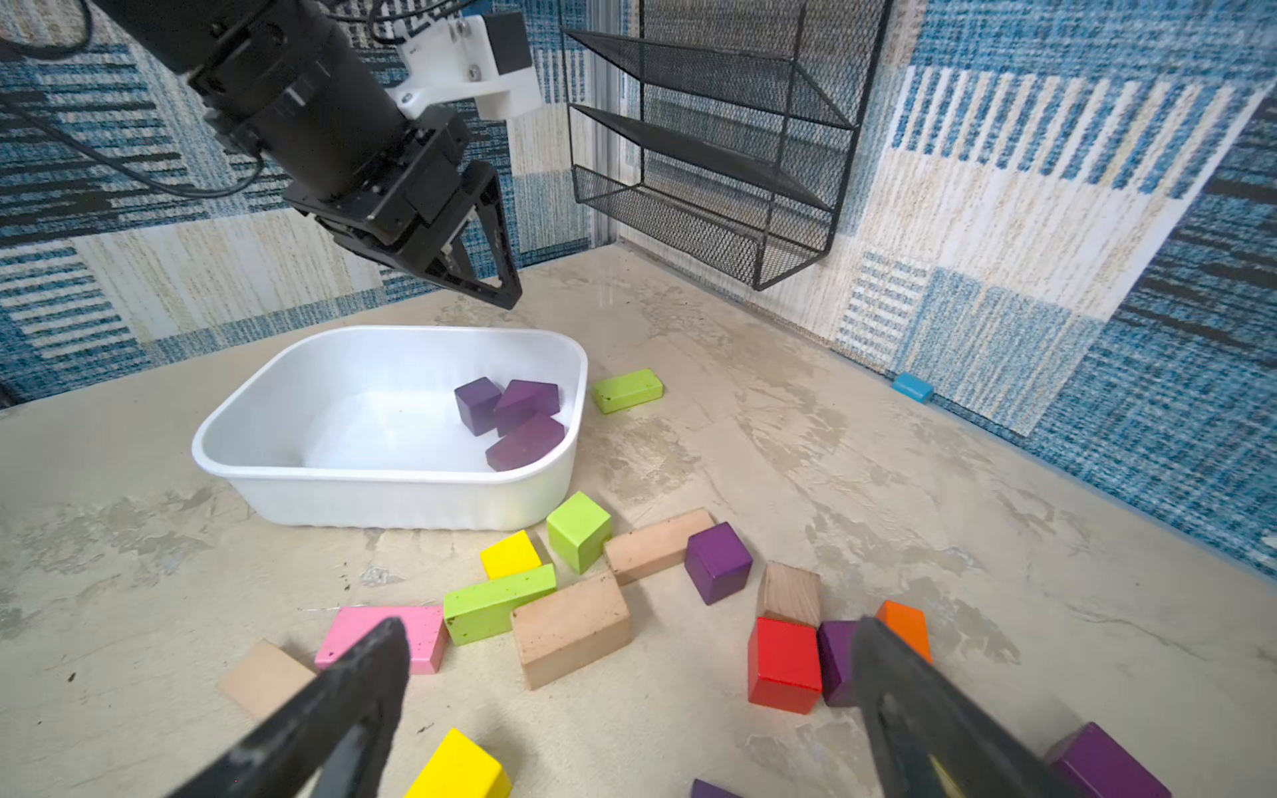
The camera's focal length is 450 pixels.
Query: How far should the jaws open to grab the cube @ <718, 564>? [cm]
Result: ~3.9 cm.
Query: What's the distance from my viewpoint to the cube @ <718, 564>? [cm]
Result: ~26.6 cm.
